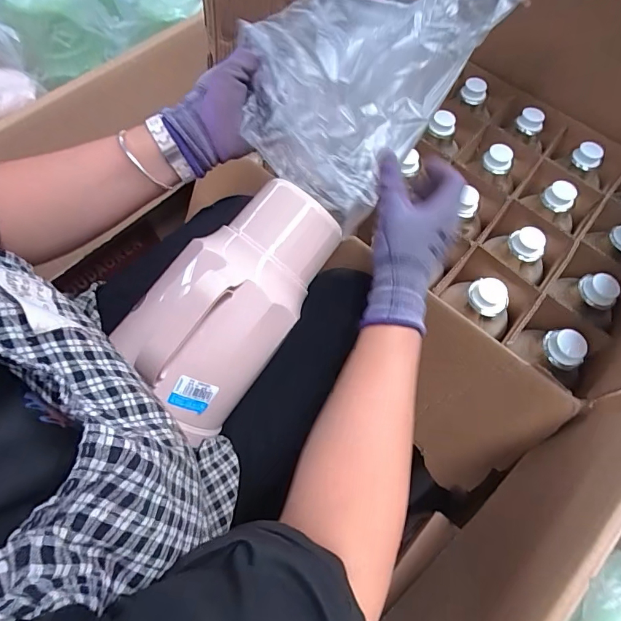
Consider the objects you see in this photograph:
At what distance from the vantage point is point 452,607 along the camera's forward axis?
424 millimetres

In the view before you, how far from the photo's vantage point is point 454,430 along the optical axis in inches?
24.45

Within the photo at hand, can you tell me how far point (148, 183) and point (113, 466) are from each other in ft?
0.979

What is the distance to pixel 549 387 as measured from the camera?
50.3 cm

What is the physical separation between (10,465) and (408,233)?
1.011ft

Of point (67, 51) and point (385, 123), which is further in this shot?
point (67, 51)

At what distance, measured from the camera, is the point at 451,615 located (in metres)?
0.415

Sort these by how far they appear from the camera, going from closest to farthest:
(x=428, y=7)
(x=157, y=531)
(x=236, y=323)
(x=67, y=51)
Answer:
(x=157, y=531), (x=236, y=323), (x=428, y=7), (x=67, y=51)

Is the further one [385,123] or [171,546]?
[385,123]

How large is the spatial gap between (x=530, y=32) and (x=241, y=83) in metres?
0.702

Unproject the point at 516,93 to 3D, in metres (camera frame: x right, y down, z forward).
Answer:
(0.393, -0.413, 0.758)

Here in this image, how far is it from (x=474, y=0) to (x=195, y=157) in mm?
380

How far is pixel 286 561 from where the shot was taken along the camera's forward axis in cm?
23.2

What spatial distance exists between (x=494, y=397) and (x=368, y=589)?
14.77 inches

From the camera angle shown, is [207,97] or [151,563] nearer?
[151,563]

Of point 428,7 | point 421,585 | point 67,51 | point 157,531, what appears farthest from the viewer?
point 67,51

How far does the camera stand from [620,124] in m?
0.909

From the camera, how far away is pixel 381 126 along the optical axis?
1.461ft

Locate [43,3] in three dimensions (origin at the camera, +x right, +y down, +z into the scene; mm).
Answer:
(-375, -436, 607)

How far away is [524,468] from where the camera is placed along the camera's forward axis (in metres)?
0.533

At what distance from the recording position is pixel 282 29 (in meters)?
0.392

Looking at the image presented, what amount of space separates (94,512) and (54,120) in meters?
0.631

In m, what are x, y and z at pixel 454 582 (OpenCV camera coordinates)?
(0.154, 0.287, 0.457)
